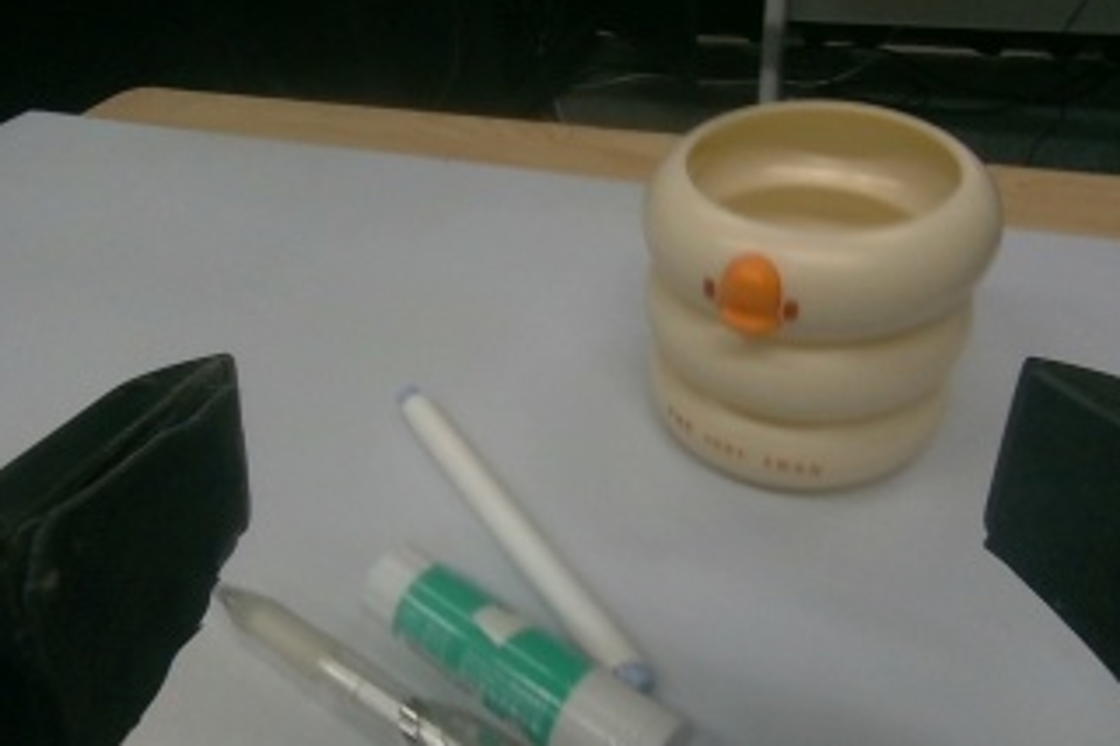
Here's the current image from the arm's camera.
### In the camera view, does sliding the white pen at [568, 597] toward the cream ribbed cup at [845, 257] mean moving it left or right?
right

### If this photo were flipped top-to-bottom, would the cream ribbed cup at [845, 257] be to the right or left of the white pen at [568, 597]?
right

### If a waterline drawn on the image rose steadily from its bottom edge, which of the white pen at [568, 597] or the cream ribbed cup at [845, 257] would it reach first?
the white pen

